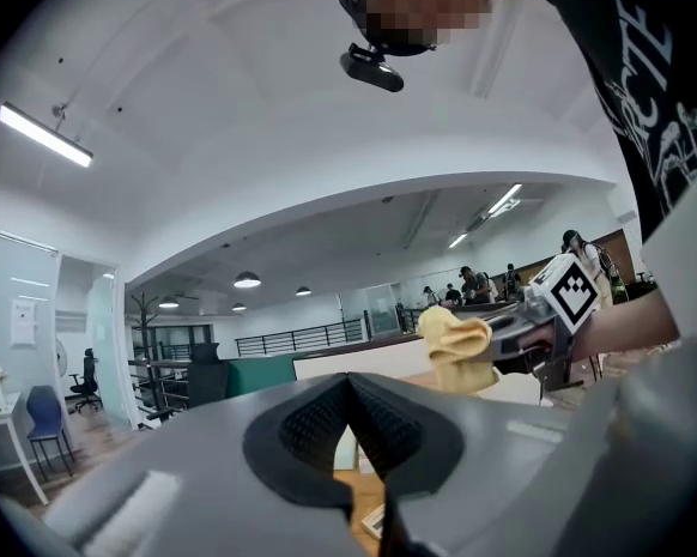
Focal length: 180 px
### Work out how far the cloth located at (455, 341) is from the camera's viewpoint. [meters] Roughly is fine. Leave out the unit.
0.21

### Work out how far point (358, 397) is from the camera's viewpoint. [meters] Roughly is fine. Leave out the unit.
0.09

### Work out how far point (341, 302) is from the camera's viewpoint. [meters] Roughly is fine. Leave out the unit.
5.61

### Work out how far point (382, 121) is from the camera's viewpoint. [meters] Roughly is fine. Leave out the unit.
1.50

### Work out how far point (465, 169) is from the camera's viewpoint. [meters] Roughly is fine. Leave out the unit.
1.34

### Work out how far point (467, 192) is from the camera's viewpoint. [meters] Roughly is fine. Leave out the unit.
3.44

